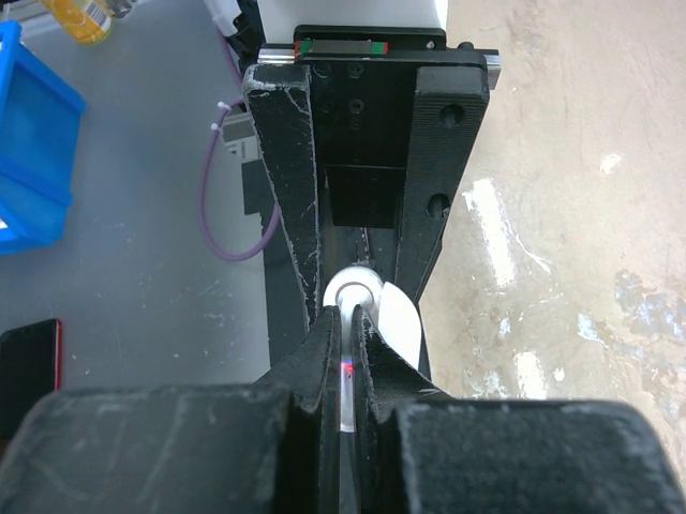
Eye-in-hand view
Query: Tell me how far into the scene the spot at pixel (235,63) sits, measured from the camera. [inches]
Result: Around 20.8 in.
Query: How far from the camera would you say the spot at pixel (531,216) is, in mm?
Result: Around 405 mm.
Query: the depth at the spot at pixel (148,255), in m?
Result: Around 0.473 m.
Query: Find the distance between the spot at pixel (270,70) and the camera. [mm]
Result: Around 127 mm.
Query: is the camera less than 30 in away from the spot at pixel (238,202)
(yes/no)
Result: Yes.
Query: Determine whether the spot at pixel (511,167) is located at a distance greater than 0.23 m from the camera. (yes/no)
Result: Yes.
